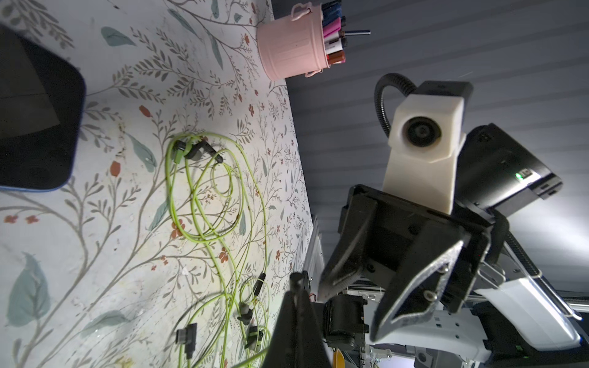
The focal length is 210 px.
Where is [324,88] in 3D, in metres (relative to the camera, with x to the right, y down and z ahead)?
(0.079, -0.232, 0.535)

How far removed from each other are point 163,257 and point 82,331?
2.29 inches

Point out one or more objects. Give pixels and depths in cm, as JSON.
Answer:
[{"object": "tangled wired earphones", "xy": [194, 151], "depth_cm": 19.3}]

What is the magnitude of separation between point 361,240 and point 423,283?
0.143 feet

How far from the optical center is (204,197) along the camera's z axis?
22.3cm

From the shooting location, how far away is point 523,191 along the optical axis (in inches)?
6.42

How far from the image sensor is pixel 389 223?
0.15m

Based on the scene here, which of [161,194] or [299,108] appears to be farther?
[299,108]

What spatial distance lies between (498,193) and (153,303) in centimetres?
28.7

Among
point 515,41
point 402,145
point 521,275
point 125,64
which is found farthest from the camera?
point 515,41

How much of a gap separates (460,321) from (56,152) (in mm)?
541

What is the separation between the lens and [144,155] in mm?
163

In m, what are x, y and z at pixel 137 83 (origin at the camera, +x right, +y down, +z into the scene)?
(-0.123, -0.074, 0.162)

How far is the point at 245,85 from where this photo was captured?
31.7 cm

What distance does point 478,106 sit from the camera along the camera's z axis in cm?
47.4

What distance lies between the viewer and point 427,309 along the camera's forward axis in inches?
5.04

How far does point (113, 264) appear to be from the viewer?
139 millimetres

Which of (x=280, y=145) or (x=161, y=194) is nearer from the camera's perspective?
(x=161, y=194)
